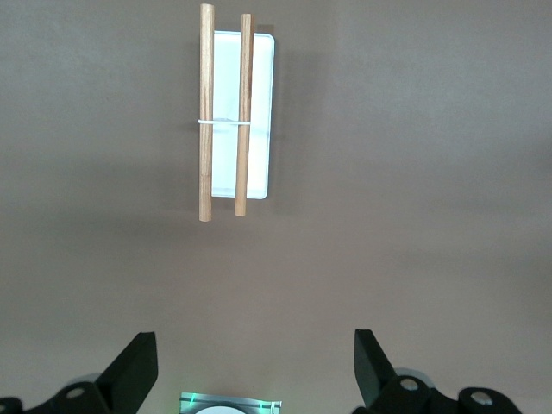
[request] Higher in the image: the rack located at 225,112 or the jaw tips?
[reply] The rack located at 225,112 is higher in the image.
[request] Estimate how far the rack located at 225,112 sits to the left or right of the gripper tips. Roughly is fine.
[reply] Probably 7 centimetres to the left.
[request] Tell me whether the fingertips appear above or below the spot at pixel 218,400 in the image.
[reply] In the image, the fingertips are above the spot at pixel 218,400.
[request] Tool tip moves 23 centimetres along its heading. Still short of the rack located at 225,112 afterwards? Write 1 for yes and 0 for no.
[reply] 1
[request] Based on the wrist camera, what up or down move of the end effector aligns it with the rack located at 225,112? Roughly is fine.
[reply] Moving 18 centimetres up aligns it.
